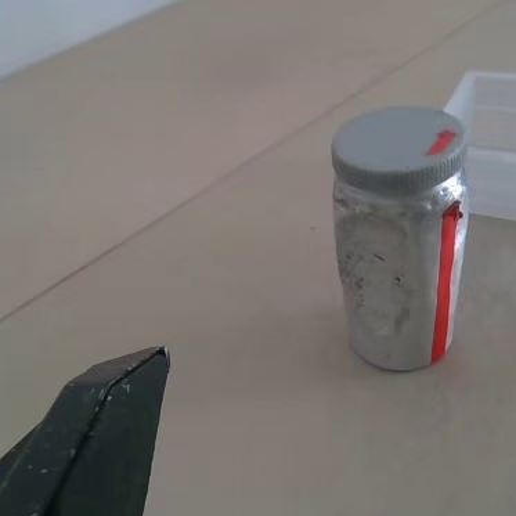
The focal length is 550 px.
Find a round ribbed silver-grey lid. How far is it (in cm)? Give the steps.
Pixel: (399, 151)
Edges: (332, 150), (465, 150)
Size in the image = 465 - 332 = 133 px
Real size: about 4.9 cm
Distance from the camera = focal length * real size / size in the image = 550 * 4.9 / 133 = 20.3 cm
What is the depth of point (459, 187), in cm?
20.9
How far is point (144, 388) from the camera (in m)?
0.090
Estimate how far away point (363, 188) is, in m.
0.204
